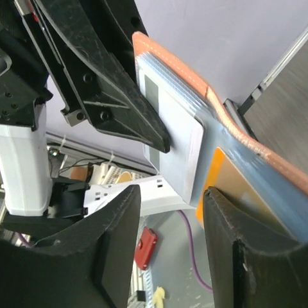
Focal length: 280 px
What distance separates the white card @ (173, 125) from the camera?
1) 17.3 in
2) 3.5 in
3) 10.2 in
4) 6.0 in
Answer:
4
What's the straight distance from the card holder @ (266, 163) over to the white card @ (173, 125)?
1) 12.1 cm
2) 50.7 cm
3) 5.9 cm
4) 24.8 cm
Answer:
3
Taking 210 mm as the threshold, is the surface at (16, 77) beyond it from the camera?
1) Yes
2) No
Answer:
1
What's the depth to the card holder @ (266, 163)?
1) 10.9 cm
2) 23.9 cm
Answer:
1
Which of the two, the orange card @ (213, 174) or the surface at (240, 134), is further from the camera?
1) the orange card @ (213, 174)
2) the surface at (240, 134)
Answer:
1
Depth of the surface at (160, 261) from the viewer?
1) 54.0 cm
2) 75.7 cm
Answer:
2
